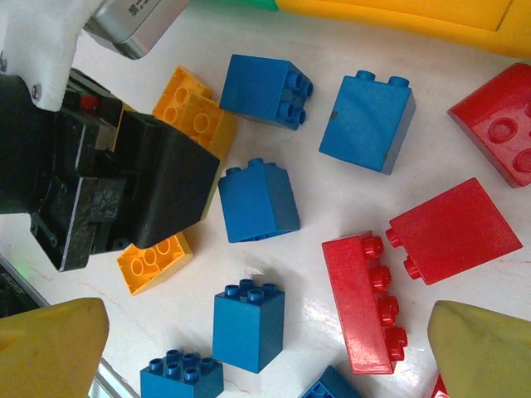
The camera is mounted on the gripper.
- If the blue brick near column 371, row 116 slides right in the image, does the sideways gap between it and the small blue lego near column 247, row 310 get smaller?
= no
- Does a band rising from the image's bottom edge touch the red lego near column 375, row 343 before it touches the blue brick near column 371, row 116?
= yes
- Starting a slow downward pan at the top of the picture, which would a viewer see before the other: the small blue lego near column 247, row 310 or the blue brick near column 371, row 116?
= the blue brick
- To push the blue brick near column 371, row 116 away from the small blue lego near column 247, row 310, which side of the blue brick near column 371, row 116 does my hand go on, right or left, from the camera's view?
= left
